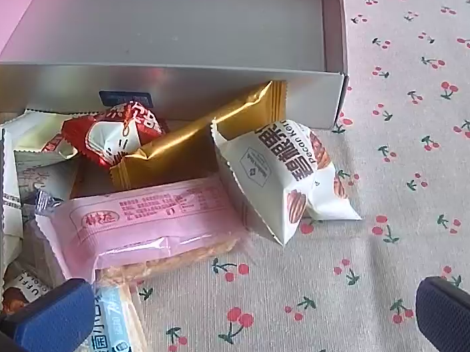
Looking at the picture, would you say the white packet at (279, 166) is left or right of the pink wafer packet at (131, 235)?
Answer: right
Tell me the move, in the camera's own directions (left/right, up/down, forward/back), that brings the white packet at (279, 166) to where the pink box at (186, 9) is. Report lengths in cm.
Answer: left 6.2 cm, up 11.8 cm, forward 14.2 cm
Is the pink wafer packet at (131, 235) narrow enough to fit between the fingers when they open to 6 cm? Yes or no?
Answer: yes
For the pink wafer packet at (131, 235) to reach the pink box at (186, 9), which depth direction relative to the camera is needed: farther or closer?
Answer: farther
Picture-wise, does getting the white packet at (279, 166) to the pink wafer packet at (131, 235) require moving it down or up?
Answer: down
